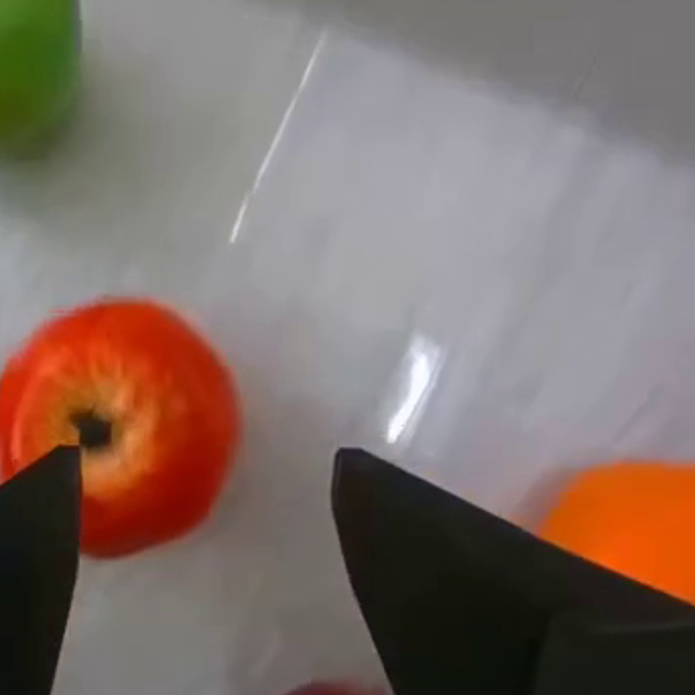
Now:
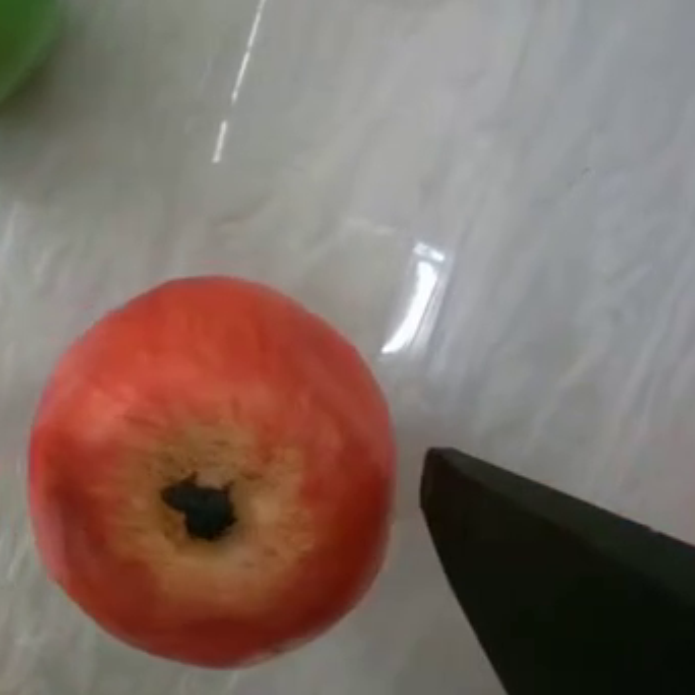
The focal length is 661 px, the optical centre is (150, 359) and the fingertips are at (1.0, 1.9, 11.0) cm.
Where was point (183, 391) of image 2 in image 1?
[98, 359]
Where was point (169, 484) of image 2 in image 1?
[76, 412]
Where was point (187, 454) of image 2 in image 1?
[91, 396]
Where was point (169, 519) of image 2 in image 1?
[70, 432]
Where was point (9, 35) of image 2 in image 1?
[34, 95]
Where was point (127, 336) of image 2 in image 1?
[72, 322]
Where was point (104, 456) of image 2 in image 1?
[41, 387]
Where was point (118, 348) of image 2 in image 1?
[65, 328]
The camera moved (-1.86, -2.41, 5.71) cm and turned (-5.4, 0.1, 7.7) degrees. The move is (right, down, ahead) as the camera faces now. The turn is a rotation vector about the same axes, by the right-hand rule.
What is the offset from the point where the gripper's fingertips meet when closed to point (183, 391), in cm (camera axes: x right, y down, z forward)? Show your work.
Match in image 1: (98, 359)
Lens distortion: small
Without the rotation = (98, 359) rotated by (5.4, -0.1, -7.7) degrees = (93, 304)
Shift in x = 93 − 183 = -90 px
Pixels from centre = 93 − 150 = -57 px
Depth = (focal length × move right − pixels from centre × move ahead) / shift = (661 × (-1.86) − (-57) × 5.71) / (-90) = (-1229.46 − (-325.47)) / (-90) = -903.99 / (-90) = 10.0 cm
Right of the camera = (x − centre x) × depth / focal length = (183 − 150) × 10.0 / 661 = 0.5 cm
Down from the camera = (y − centre y) × depth / focal length = (391 − 359) × 10.0 / 661 = 0.5 cm
From the fingertips = (right, down, depth) − fingertips = (0.5, 0.5, 10.0) − (1.0, 1.9, 11.0) = (-0.5, -1.4, -1.0) cm
Between the fingers? maybe
